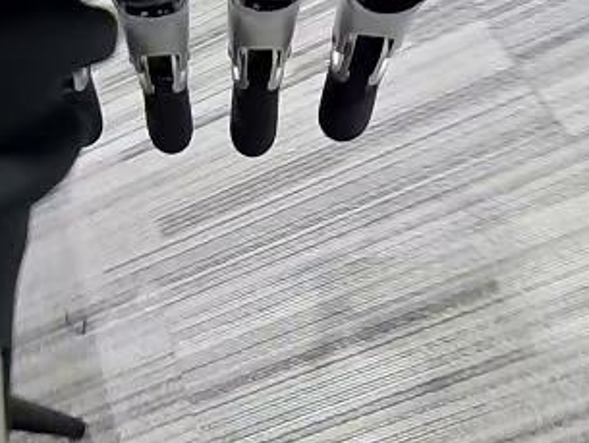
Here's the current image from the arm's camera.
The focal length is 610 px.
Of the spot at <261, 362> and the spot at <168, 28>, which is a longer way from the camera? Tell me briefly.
the spot at <261, 362>

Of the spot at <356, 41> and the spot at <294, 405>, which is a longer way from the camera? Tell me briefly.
the spot at <294, 405>

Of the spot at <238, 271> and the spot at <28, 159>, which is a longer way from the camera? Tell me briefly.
the spot at <238, 271>

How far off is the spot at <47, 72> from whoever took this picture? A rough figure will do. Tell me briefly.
Estimated at 6 centimetres.

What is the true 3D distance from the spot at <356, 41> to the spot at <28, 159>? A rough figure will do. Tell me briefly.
Just about 11 centimetres.

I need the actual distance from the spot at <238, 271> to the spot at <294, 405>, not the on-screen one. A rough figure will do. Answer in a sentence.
The distance is about 15 centimetres.

